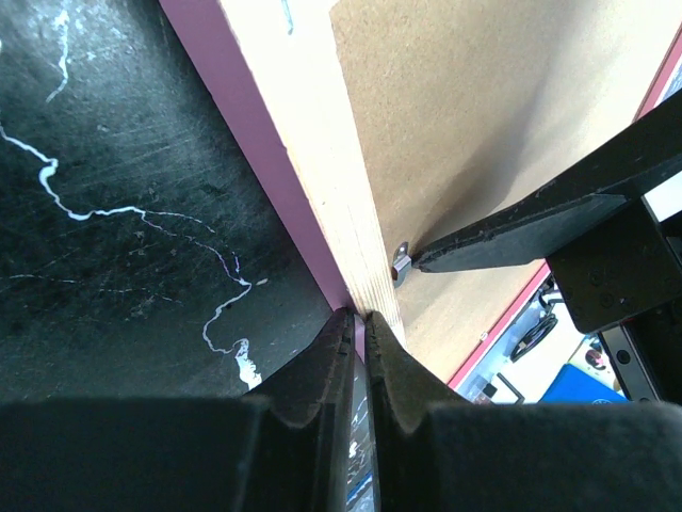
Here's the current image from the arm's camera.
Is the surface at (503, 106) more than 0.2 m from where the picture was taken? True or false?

False.

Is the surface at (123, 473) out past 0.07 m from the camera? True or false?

False.

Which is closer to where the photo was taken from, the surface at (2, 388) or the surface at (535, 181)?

The surface at (2, 388).

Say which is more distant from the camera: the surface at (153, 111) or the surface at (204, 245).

The surface at (204, 245).

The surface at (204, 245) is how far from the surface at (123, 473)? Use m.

About 0.076 m.

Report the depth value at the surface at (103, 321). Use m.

About 0.094 m.

